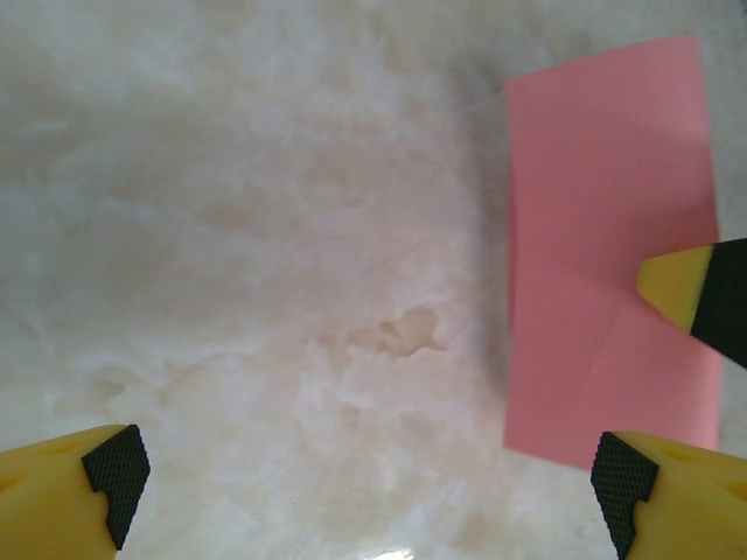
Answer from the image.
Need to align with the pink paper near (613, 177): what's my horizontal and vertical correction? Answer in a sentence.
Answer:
The sideways and vertical offset from the gripper's axis to the pink paper is 4.7 inches right and 0.8 inches up.
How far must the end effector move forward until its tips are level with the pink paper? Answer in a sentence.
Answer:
The forward distance from the fingertips along the approach axis to the pink paper is 6.0 inches.
